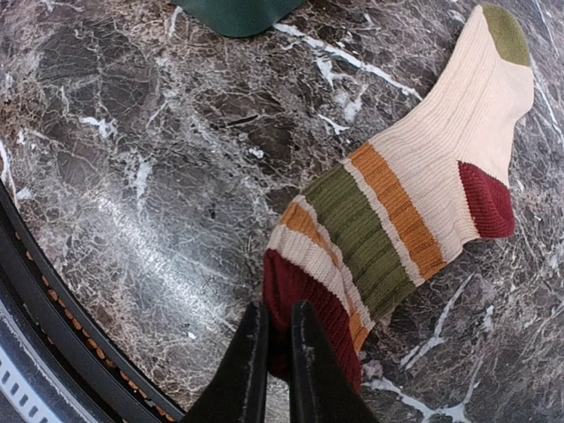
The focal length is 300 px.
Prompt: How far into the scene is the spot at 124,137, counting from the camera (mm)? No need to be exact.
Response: roughly 158 mm

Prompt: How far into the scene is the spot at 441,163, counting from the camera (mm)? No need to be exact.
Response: roughly 152 mm

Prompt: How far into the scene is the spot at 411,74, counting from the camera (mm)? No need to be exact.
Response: roughly 164 mm

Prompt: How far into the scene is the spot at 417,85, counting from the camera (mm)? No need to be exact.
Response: roughly 164 mm

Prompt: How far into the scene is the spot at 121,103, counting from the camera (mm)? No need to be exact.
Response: roughly 159 mm

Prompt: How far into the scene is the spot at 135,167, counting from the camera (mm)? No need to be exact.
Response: roughly 156 mm

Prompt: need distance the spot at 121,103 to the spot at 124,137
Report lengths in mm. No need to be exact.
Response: roughly 23 mm

